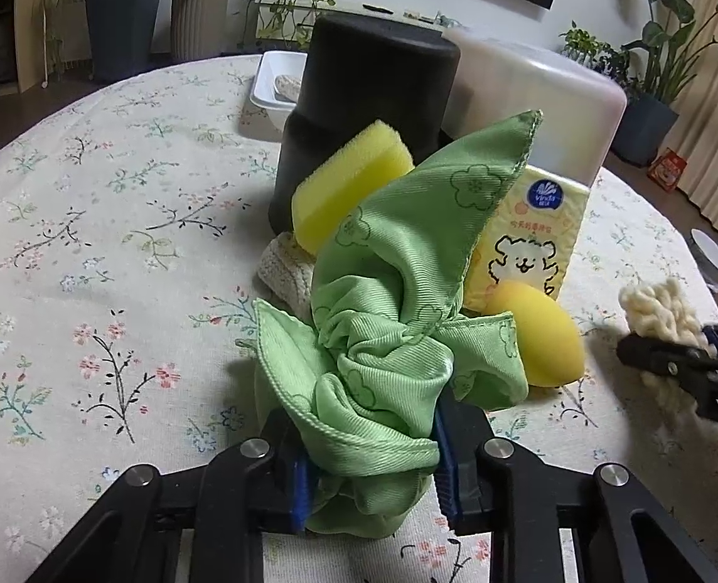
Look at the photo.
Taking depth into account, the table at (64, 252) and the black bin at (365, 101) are 7 in apart.
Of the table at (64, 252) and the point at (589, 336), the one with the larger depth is the point at (589, 336).
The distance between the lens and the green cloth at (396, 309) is 4 in.
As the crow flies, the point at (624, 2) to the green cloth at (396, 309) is 119 in.
